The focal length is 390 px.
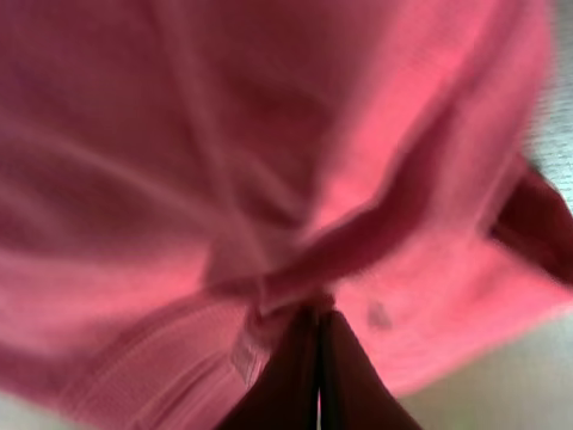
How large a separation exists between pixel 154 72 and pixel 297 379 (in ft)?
0.368

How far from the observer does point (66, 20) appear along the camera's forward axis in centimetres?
13.1

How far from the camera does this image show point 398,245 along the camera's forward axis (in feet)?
0.499

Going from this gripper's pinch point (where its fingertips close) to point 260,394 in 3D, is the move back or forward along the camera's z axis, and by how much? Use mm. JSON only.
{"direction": "back", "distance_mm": 32}

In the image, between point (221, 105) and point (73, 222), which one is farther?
point (73, 222)

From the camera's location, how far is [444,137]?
0.131 meters

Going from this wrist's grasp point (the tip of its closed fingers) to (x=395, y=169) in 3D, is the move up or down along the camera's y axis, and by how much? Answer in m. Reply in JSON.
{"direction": "up", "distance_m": 0.052}

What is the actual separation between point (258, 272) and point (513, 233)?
0.109 metres

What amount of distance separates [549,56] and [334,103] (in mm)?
67

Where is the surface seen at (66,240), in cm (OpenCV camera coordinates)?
(-10.1, 1.2, 18.6)

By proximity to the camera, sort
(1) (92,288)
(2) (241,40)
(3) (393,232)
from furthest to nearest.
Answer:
(1) (92,288) > (3) (393,232) > (2) (241,40)

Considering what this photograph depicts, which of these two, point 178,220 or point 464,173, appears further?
point 178,220

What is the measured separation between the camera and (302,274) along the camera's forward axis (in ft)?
0.544

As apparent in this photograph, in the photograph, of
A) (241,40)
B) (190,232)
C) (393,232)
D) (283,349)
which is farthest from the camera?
(190,232)

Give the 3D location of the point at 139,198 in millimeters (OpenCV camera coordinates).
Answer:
(-61, -7, 166)

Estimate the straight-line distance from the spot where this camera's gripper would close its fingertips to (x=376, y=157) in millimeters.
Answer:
77

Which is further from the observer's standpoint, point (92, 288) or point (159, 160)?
point (92, 288)

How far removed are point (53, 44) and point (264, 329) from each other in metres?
0.140

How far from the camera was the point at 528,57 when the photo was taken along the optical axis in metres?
0.111

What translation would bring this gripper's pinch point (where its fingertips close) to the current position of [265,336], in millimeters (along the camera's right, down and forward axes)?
(-17, 23, 91)

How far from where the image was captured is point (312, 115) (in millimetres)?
134

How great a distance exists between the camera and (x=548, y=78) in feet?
0.369

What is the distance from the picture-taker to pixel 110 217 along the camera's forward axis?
17.5 centimetres

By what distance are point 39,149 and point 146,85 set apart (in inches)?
2.27

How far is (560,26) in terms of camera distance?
0.340 ft

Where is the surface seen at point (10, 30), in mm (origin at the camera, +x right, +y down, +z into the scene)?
(-92, -62, 136)
